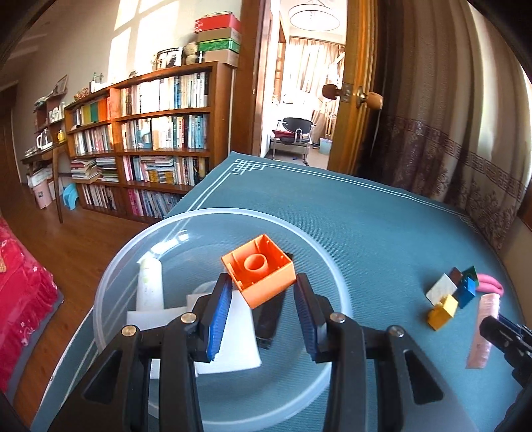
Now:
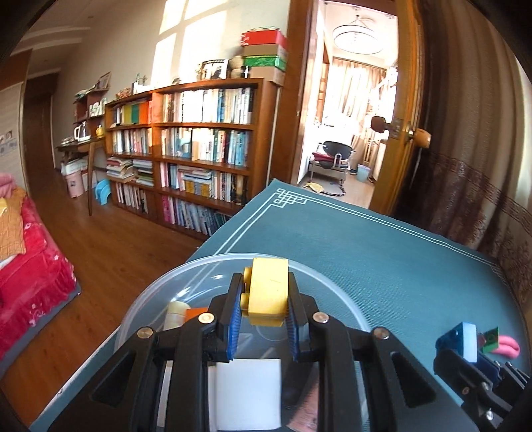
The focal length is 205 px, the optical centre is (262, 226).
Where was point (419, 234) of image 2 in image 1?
[379, 188]
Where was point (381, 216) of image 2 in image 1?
[340, 175]
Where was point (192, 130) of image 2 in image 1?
[151, 120]
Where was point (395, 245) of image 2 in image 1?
[354, 197]
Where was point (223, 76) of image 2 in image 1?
[178, 64]
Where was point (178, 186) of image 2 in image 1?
[142, 178]
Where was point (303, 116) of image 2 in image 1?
[259, 94]
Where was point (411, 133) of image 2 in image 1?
[362, 96]
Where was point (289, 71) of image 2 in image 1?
[243, 53]
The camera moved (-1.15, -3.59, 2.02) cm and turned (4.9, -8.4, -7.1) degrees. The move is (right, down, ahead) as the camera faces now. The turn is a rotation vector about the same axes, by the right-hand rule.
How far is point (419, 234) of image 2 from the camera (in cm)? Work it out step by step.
Same point in image 1: (379, 188)
Lens distortion: too large to triangulate
Depth by eye ≈ 37.2 cm
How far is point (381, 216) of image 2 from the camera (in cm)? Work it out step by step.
Same point in image 1: (340, 175)
Lens distortion: too large to triangulate
Depth by eye ≈ 41.9 cm
